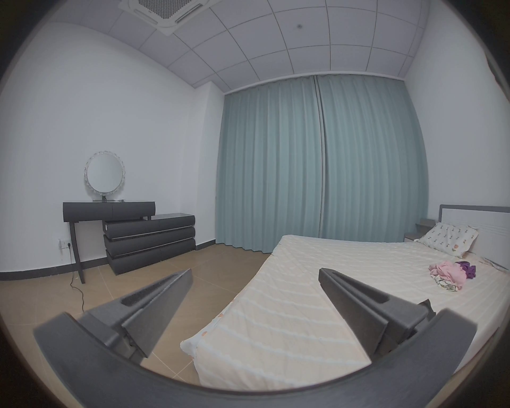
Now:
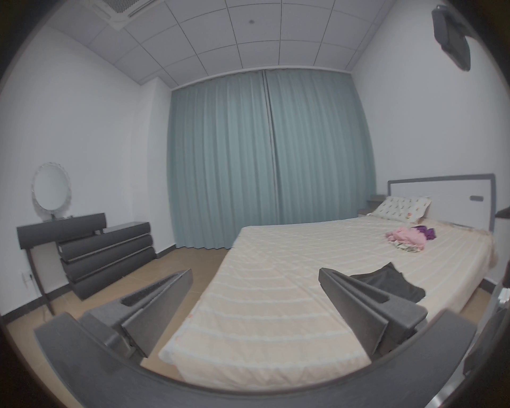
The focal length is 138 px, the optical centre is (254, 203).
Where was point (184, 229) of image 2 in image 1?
[226, 226]
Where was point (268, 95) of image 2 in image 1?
[320, 102]
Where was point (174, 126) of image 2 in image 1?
[227, 128]
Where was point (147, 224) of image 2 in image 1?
[193, 217]
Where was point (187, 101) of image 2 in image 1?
[239, 105]
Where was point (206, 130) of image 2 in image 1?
[257, 134]
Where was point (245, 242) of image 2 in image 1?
[284, 251]
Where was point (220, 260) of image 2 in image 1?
[256, 263]
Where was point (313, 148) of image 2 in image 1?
[365, 160]
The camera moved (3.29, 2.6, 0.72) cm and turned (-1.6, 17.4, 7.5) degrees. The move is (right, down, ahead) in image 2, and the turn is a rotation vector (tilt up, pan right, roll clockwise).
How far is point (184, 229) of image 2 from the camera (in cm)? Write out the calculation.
Match in image 1: (226, 226)
Lens distortion: small
Without the rotation = (226, 226) rotated by (1.6, -17.4, -7.5) degrees = (182, 231)
Parallax in x = 182 - 184 = -2 px, too small to triangulate
Estimated depth ≈ 205.5 cm
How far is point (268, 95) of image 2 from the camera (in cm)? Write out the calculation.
Match in image 1: (320, 102)
Lens distortion: too large to triangulate
Estimated depth ≈ 179.8 cm
